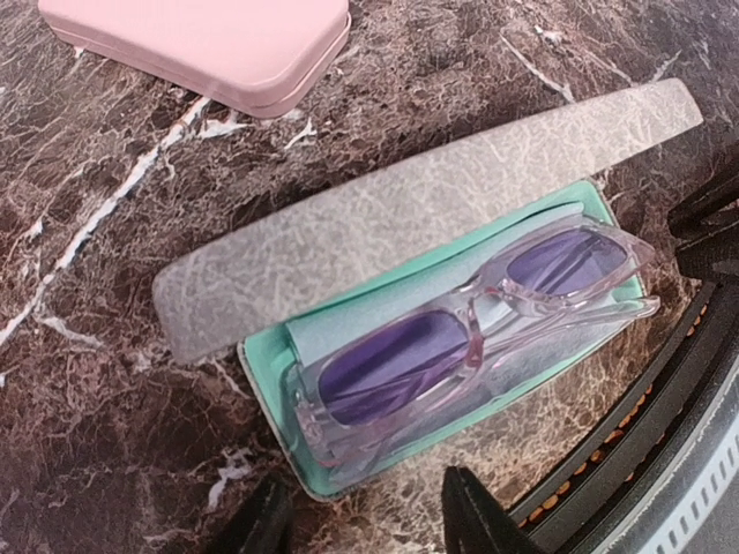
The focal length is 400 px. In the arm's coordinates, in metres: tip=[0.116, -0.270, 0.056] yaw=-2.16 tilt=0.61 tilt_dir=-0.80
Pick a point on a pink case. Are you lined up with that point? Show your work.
Pink case: at (252, 54)
Spot straight below the gripper: (350, 446)
Error right in the picture ≈ -0.040 m
Error up in the picture ≈ 0.142 m
Picture right, in the arm's axes = (cos(yaw), sin(yaw)) = (cos(-2.16), sin(-2.16)) = (-0.556, -0.831)
Picture up, in the arm's axes = (-sin(yaw), cos(yaw)) = (0.831, -0.556)
Move = error right × picture right + error up × picture up = -0.040 × (-0.556, -0.831) + 0.142 × (0.831, -0.556) = (0.140, -0.046) m
New position = tip + move = (0.116, -0.270) + (0.140, -0.046) = (0.256, -0.316) m
Length of the move = √(0.140² + (-0.046)²) = 0.147 m
Lined up (within 0.02 m)? 0.147 ≥ 0.02, so no
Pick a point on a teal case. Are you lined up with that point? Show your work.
Teal case: at (266, 352)
Spot straight below the gripper: (350, 446)
Error right in the picture ≈ -0.029 m
Error up in the picture ≈ 0.036 m
Picture right, in the arm's axes = (cos(yaw), sin(yaw)) = (cos(-2.16), sin(-2.16)) = (-0.556, -0.831)
Picture up, in the arm's axes = (-sin(yaw), cos(yaw)) = (0.831, -0.556)
Move = error right × picture right + error up × picture up = -0.029 × (-0.556, -0.831) + 0.036 × (0.831, -0.556) = (0.046, 0.004) m
New position = tip + move = (0.116, -0.270) + (0.046, 0.004) = (0.162, -0.266) m
Length of the move = √(0.046² + 0.004²) = 0.046 m
Lined up (within 0.02 m)? 0.046 ≥ 0.02, so no
